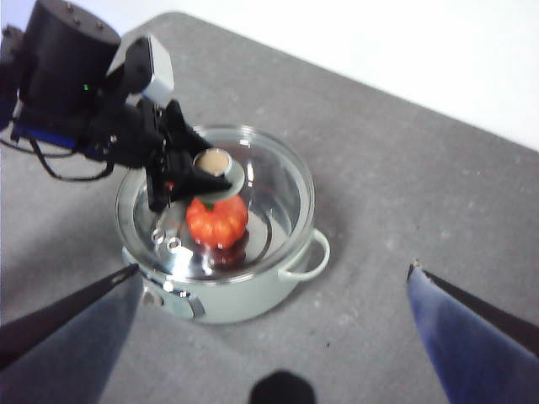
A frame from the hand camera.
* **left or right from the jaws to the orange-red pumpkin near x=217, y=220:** left
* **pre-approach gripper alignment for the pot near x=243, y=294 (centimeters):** left 3.6, then down 17.9
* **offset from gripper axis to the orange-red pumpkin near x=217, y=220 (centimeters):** left 7.4, then down 12.6
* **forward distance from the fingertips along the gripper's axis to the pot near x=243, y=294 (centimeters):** 24.3
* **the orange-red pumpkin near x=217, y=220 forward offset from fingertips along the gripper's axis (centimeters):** 32.5
